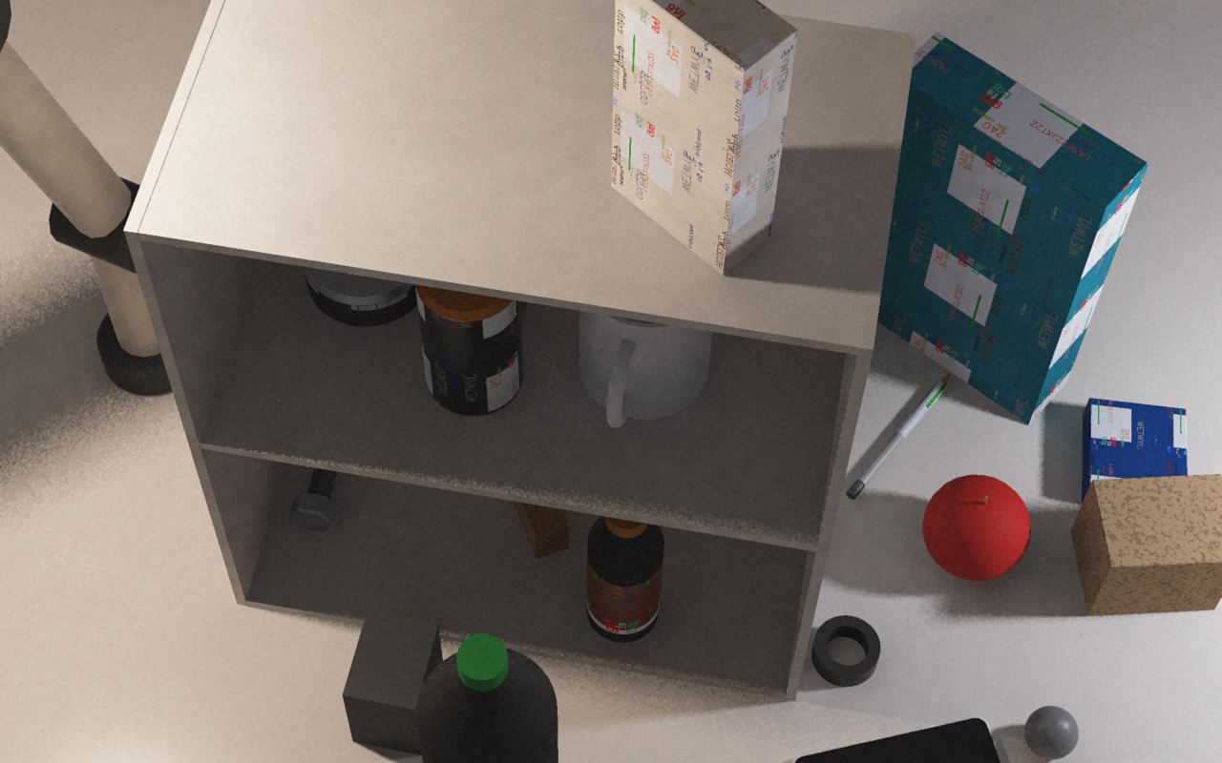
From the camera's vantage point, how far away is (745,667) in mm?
1568

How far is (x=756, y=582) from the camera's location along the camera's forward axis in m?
1.61

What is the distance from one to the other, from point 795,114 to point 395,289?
322 mm

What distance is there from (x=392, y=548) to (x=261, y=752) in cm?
18.6

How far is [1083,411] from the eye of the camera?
1701 mm

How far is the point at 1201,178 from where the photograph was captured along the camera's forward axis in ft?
6.01

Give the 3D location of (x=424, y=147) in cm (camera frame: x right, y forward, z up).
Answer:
(-10.9, 123.0, 13.7)

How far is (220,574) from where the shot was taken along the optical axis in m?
1.61

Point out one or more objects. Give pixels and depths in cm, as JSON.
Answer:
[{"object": "box", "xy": [1000, 228], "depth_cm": 154.5}, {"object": "bottle", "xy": [623, 578], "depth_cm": 148.7}]

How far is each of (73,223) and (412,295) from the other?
0.889 ft

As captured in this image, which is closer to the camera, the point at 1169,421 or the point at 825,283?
the point at 825,283

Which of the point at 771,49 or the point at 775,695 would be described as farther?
the point at 775,695

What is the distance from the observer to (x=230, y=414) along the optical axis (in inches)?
55.29

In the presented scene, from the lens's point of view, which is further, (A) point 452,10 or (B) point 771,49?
(A) point 452,10

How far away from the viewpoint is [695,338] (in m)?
1.35

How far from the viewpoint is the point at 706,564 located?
161.3cm

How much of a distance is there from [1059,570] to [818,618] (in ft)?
0.63

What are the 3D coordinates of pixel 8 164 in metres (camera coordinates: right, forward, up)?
(-0.522, 1.819, 0.188)
